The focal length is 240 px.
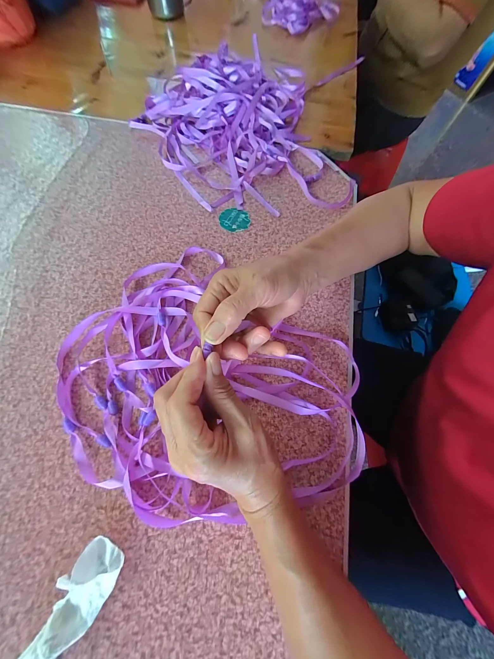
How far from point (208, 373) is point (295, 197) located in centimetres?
32.4

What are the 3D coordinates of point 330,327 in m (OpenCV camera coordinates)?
(0.107, -0.003, 0.311)

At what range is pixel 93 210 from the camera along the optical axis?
1.186 feet

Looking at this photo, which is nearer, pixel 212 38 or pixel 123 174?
pixel 123 174

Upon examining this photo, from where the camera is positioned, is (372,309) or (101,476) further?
(372,309)

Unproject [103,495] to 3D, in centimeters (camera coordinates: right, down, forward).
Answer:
(-14.2, 16.3, 24.1)

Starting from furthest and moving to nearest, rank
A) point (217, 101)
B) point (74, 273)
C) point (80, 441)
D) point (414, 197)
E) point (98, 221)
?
1. point (217, 101)
2. point (98, 221)
3. point (74, 273)
4. point (414, 197)
5. point (80, 441)

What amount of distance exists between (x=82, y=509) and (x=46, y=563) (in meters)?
0.046

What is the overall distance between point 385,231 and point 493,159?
201.9 cm

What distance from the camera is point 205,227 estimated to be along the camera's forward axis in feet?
1.175

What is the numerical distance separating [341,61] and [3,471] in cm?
92.2

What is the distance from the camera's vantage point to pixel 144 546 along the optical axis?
229 mm

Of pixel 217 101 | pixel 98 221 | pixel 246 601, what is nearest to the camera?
pixel 246 601

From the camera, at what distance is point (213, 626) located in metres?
0.211

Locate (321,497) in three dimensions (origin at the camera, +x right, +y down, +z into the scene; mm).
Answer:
(74, 168, 245)

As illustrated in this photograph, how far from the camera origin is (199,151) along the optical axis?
40.7cm

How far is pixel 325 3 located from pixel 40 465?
0.978 metres

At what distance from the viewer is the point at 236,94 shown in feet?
1.340

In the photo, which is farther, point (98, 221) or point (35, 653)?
point (98, 221)

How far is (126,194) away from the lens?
37.4 centimetres

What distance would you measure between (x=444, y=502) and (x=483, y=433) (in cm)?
7.8

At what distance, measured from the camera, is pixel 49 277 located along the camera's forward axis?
32.1 cm

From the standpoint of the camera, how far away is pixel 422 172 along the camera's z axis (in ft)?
4.686
